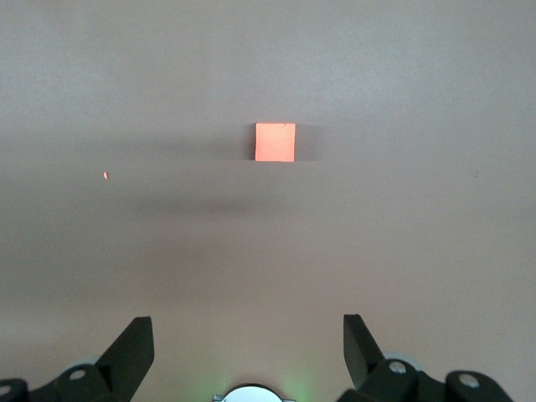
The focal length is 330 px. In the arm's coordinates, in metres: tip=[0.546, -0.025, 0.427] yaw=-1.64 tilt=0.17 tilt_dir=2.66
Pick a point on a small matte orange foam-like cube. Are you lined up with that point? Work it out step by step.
Small matte orange foam-like cube: pixel (274, 144)
Spot straight below the gripper: (278, 170)
Offset right in the picture ~ -0.004 m
Offset up in the picture ~ 0.052 m
Picture right, in the arm's axes = (cos(yaw), sin(yaw)) = (cos(-1.64), sin(-1.64)) = (-0.069, -0.998)
Picture up, in the arm's axes = (-sin(yaw), cos(yaw)) = (0.998, -0.069)
Move = offset right * picture right + offset up * picture up = -0.004 * (-0.069, -0.998) + 0.052 * (0.998, -0.069) = (0.052, 0.000) m
Target = tip + move = (0.546, -0.025) + (0.052, 0.000) = (0.598, -0.025) m
Length of the move = sqrt(0.052**2 + 0.000**2) = 0.052 m
Lined up (within 0.02 m)? 0.052 >= 0.02, so no
